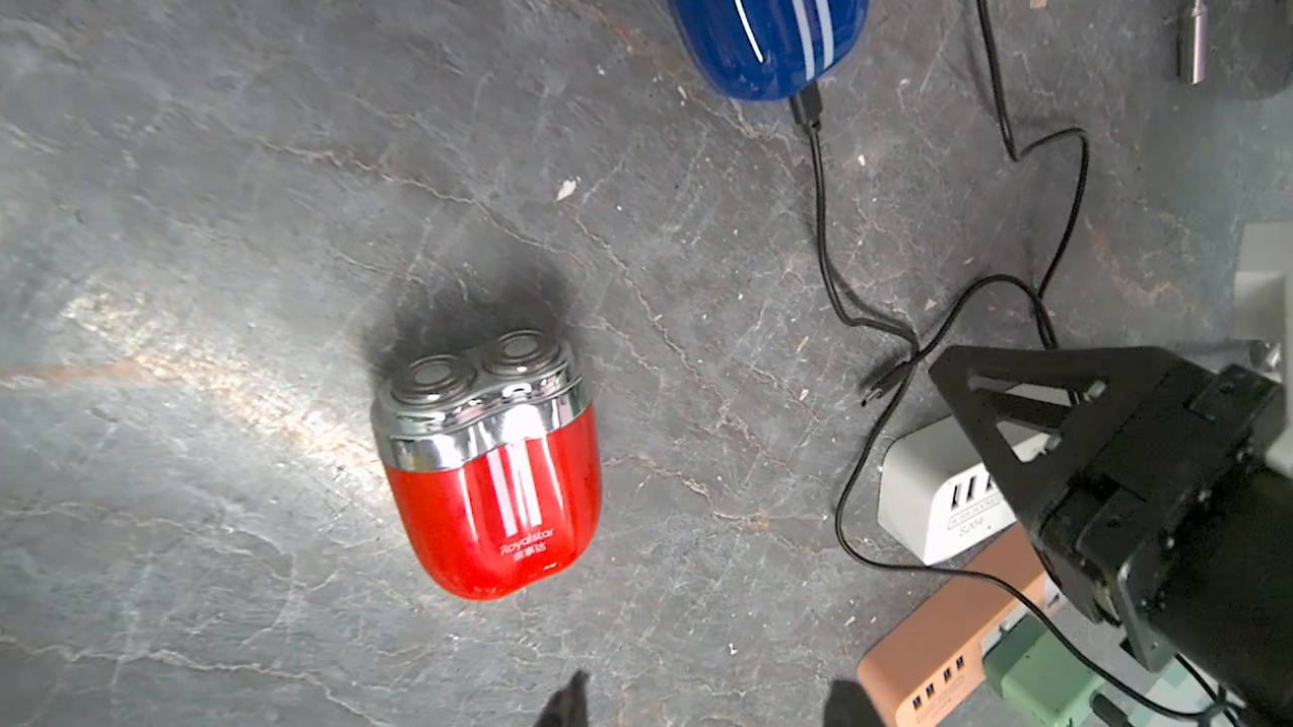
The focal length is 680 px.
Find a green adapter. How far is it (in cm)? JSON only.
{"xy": [1043, 680], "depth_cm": 35.9}
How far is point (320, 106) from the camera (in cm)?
15.6
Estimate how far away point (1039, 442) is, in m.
0.260
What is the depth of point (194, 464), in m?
0.172
